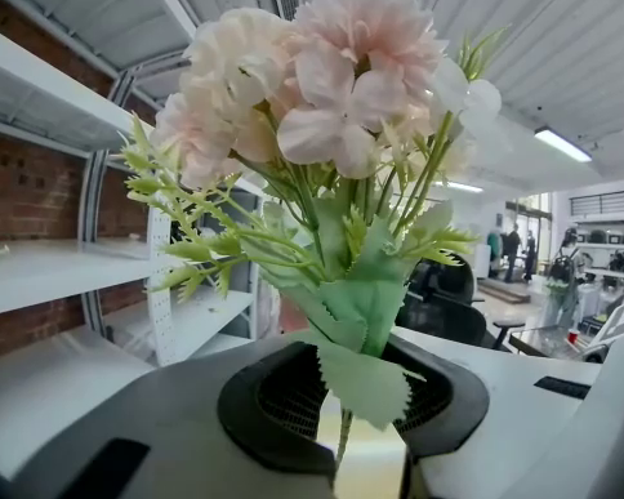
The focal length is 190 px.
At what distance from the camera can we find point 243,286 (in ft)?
5.411

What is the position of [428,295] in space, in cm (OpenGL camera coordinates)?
(41.1, -17.5, -61.6)

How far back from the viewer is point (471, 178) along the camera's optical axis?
9.811 feet

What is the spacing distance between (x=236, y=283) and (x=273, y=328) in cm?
79.1

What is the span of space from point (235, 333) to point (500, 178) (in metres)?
5.172

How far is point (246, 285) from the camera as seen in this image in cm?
164.6

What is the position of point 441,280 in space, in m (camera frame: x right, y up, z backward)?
(0.454, -0.119, -0.599)

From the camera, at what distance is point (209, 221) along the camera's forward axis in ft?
5.365

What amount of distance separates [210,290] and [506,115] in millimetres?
3331

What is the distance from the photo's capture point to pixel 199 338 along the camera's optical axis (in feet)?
2.926

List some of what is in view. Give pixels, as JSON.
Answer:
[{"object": "upright stem", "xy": [343, 437]}]

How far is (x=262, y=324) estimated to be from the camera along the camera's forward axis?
6.050 ft

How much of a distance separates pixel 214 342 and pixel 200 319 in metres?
0.597

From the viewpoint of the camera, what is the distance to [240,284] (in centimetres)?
165.1

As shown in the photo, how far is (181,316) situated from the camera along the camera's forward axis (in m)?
1.043
